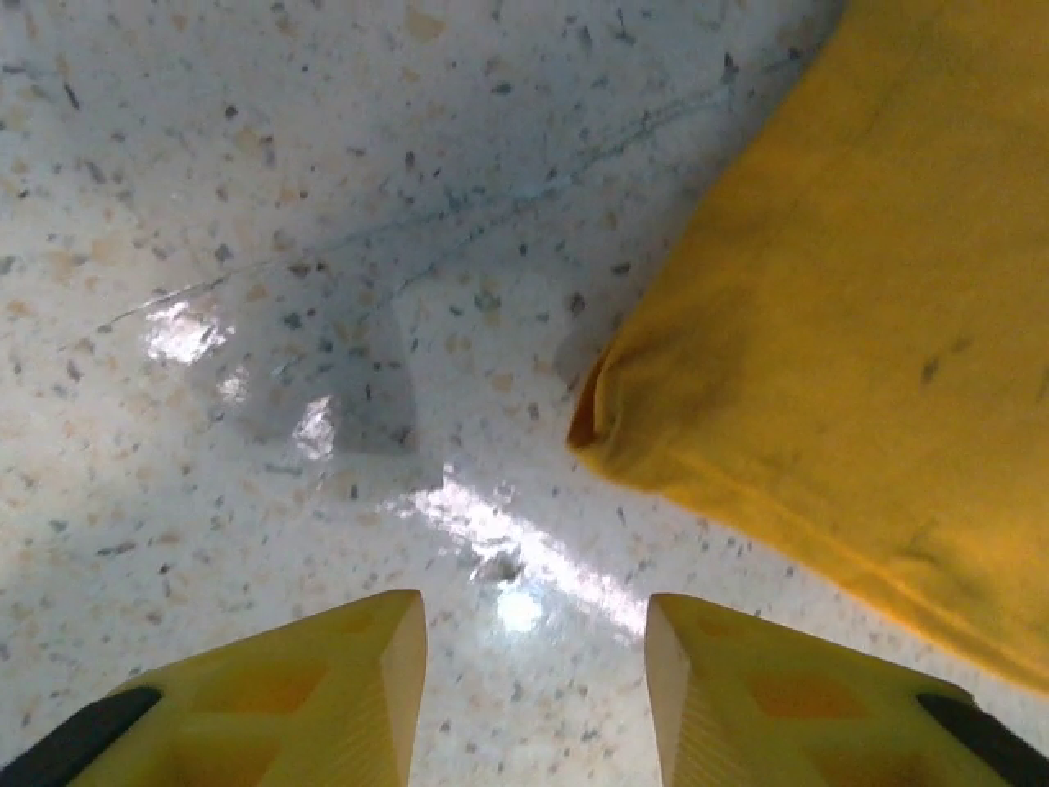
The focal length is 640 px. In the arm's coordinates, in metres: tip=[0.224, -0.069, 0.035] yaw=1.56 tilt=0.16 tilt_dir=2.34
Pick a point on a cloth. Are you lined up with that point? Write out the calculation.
Cloth: pixel (825, 377)
Going straight down, the gripper lands at: (518, 531)
Offset right in the picture ≈ 0.053 m
Offset up in the picture ≈ 0.030 m
Picture right, in the arm's axes = (cos(yaw), sin(yaw)) = (cos(1.56), sin(1.56)) = (0.011, 1.000)
Picture up, in the arm's axes = (-sin(yaw), cos(yaw)) = (-1.000, 0.011)
Move = offset right · picture right + offset up · picture up = 0.053 · (0.011, 1.000) + 0.030 · (-1.000, 0.011) = (-0.029, 0.053) m
Target = tip + move = (0.224, -0.069) + (-0.029, 0.053) = (0.195, -0.016) m
Distance to move = √((-0.029)² + 0.053²) = 0.060 m
Lined up (within 0.02 m)? 0.060 ≥ 0.02, so no
